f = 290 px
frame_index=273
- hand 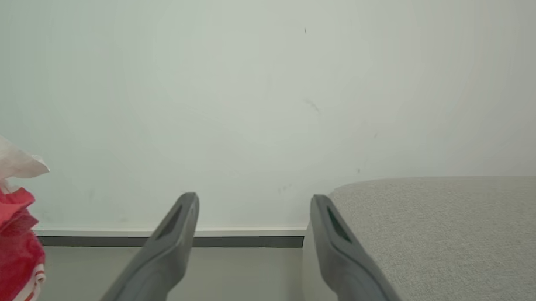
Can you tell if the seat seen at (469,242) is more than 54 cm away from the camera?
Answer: no
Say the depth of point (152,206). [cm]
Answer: 82.2 cm
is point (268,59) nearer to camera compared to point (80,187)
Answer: yes
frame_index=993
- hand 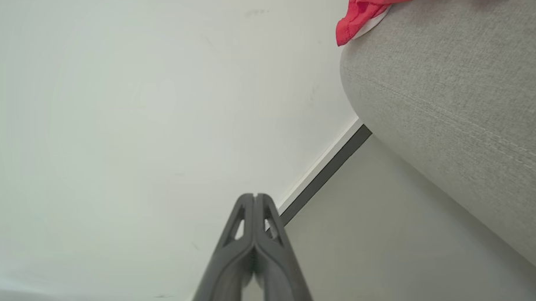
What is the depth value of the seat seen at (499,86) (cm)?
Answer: 20.7 cm
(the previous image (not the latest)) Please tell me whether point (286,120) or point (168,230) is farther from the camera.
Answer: point (286,120)
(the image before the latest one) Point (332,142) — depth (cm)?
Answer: 74.6 cm
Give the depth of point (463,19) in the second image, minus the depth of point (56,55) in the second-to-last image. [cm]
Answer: -43.6 cm
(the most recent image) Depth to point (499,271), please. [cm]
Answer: 41.3 cm
